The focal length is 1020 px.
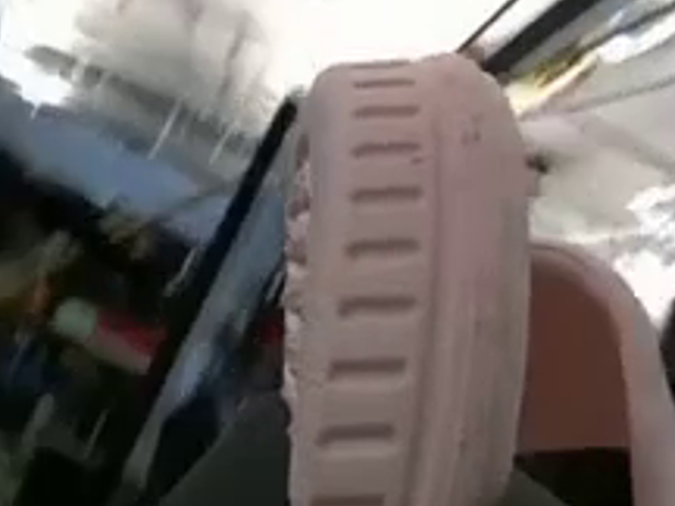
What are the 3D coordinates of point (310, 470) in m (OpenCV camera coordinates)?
(-0.002, 0.017, 0.078)

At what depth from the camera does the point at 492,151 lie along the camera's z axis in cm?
8.7

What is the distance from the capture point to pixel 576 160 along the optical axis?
15.347ft

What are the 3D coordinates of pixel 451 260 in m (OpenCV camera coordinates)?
(0.009, 0.001, 0.083)

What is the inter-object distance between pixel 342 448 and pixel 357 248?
16 mm

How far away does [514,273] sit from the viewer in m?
0.085

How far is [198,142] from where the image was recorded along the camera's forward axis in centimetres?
479.0

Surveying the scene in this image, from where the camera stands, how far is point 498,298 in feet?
0.274

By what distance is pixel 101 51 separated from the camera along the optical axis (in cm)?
475.7

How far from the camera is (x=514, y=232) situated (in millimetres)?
86

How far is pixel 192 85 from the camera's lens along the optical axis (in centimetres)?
481.1

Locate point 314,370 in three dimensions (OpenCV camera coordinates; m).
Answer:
(-0.002, 0.009, 0.080)

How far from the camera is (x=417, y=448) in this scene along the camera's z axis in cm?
7.8
